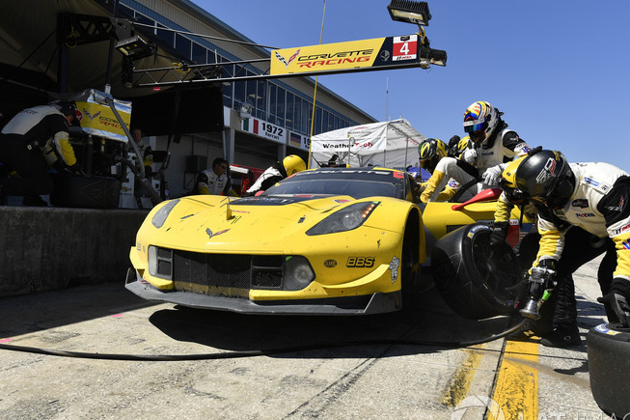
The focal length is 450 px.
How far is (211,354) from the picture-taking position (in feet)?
8.31

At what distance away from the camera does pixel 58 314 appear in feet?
11.3

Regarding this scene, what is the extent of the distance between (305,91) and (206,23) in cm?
1009

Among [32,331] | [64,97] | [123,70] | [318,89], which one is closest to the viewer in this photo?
[32,331]

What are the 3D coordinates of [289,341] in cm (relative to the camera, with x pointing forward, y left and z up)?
(288, 16, -83)

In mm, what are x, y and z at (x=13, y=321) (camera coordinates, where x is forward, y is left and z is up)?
(3196, 2167, -798)

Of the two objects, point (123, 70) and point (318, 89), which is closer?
point (123, 70)

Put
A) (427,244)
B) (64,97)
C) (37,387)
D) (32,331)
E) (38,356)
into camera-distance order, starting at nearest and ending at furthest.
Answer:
(37,387), (38,356), (32,331), (427,244), (64,97)

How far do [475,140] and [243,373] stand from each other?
357 cm

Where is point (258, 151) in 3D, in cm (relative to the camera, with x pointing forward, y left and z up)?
(2599, 328, 338)

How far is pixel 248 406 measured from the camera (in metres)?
1.91

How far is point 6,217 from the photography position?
3.94 meters

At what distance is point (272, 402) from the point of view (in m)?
1.97

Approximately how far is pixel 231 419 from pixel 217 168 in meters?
6.55

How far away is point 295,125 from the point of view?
27.2 meters

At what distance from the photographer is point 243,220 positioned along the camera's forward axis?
2.97 m

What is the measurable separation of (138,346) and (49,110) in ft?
12.4

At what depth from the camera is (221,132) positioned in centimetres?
942

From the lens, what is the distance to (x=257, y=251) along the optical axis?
103 inches

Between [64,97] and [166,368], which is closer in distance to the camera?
[166,368]

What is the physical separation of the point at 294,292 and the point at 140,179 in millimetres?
4784

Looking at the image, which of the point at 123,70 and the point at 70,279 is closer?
the point at 70,279

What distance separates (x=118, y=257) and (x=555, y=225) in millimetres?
4409
